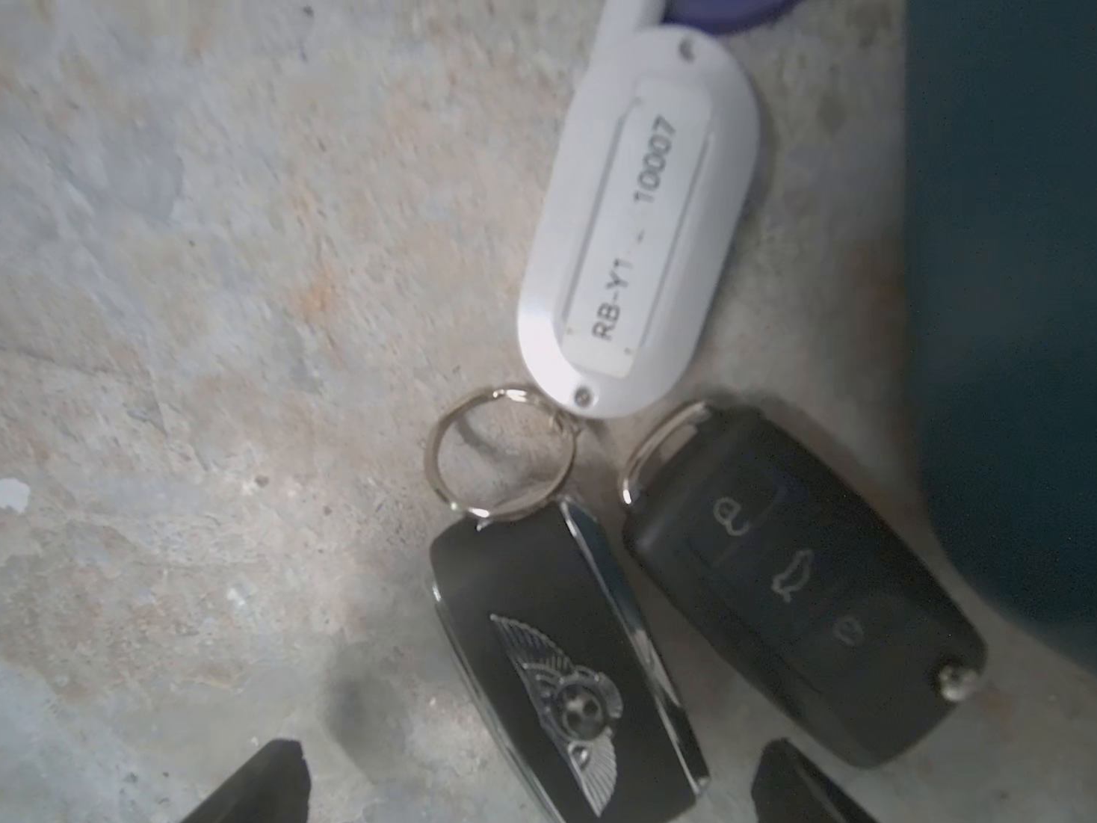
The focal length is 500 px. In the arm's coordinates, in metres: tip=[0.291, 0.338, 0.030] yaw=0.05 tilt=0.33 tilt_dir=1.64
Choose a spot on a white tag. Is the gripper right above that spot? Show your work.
White tag: at (667, 119)
Where the gripper would land: (529, 756)
Offset right in the image ≈ 0.021 m
Offset up in the image ≈ 0.103 m
Image right, in the arm's axes = (cos(yaw), sin(yaw)) = (cos(0.05), sin(0.05)) = (0.999, 0.050)
Image up, in the arm's axes = (-sin(yaw), cos(yaw)) = (-0.050, 0.999)
Move = offset right × image right + offset up × image up = 0.021 × (0.999, 0.050) + 0.103 × (-0.050, 0.999) = (0.016, 0.104) m
New position = tip + move = (0.291, 0.338) + (0.016, 0.104) = (0.307, 0.442) m
Distance to move = √(0.016² + 0.104²) = 0.105 m
Lined up (within 0.02 m)? 0.105 ≥ 0.02, so no
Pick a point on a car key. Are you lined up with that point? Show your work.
Car key: at (772, 555)
Where the gripper would land: (529, 756)
Offset right in the image ≈ 0.041 m
Offset up in the image ≈ 0.038 m
Image right, in the arm's axes = (cos(yaw), sin(yaw)) = (cos(0.05), sin(0.05)) = (0.999, 0.050)
Image up, in the arm's axes = (-sin(yaw), cos(yaw)) = (-0.050, 0.999)
Move = offset right × image right + offset up × image up = 0.041 × (0.999, 0.050) + 0.038 × (-0.050, 0.999) = (0.039, 0.040) m
New position = tip + move = (0.291, 0.338) + (0.039, 0.040) = (0.330, 0.378) m
Distance to move = √(0.039² + 0.040²) = 0.056 m
Lined up (within 0.02 m)? 0.056 ≥ 0.02, so no
